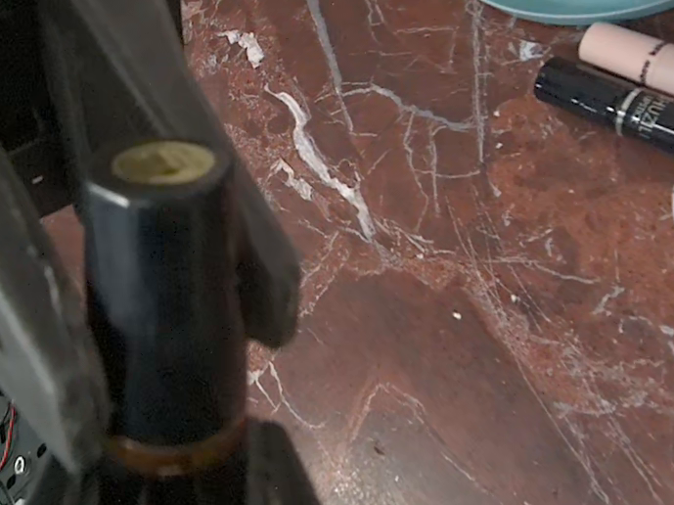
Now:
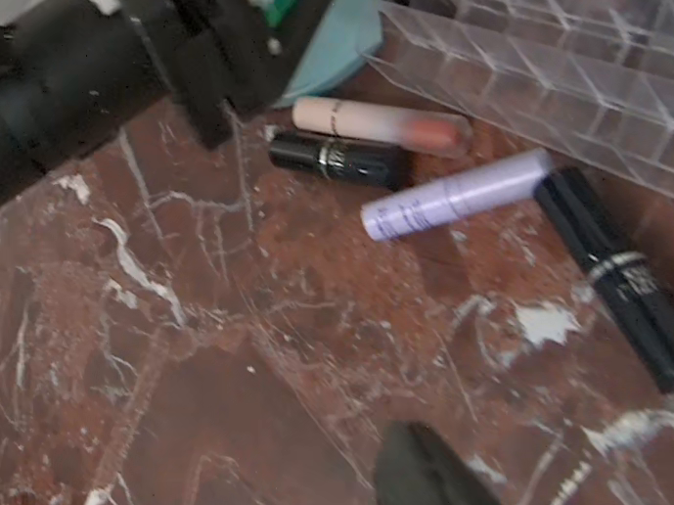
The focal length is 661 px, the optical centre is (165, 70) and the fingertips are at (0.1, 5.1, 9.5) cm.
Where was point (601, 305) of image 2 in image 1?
out of view
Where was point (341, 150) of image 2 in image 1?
[656, 107]
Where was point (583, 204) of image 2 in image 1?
out of view
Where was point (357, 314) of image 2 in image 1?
[624, 304]
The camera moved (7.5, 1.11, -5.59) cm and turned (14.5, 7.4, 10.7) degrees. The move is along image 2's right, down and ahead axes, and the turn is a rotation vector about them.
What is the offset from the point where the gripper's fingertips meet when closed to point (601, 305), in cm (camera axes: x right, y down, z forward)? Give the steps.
In image 1: out of view, so can't triangulate
Depth ≈ 24.3 cm
Right of the camera ≈ 16.1 cm
Down from the camera ≈ 8.0 cm
Offset = (right, down, depth) - fingertips = (16.1, 8.0, 24.3) - (0.1, 5.1, 9.5) = (16.0, 2.9, 14.8) cm
Between the fingers? no
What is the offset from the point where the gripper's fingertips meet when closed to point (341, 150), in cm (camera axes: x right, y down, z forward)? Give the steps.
In image 1: (656, 107)
Lens distortion: small
Corrected for the turn = (656, 107) rotated by (-14.5, -7.4, -10.7) degrees = (560, 188)
Disparity in x = 560 - 341 = 219 px
Pixels from centre = 560 - 165 = 395 px
Depth = (focal length × move right - pixels from centre × move ahead) / disparity = (661 × 7.5 - 395 × (-5.59)) / 219 = (4957.5 - (-2208.05)) / 219 = 7165.55 / 219 = 32.7 cm
Right of the camera ≈ 8.7 cm
Down from the camera ≈ 3.7 cm
Offset = (right, down, depth) - fingertips = (8.7, 3.7, 32.7) - (0.1, 5.1, 9.5) = (8.6, -1.4, 23.2) cm
Between the fingers? no
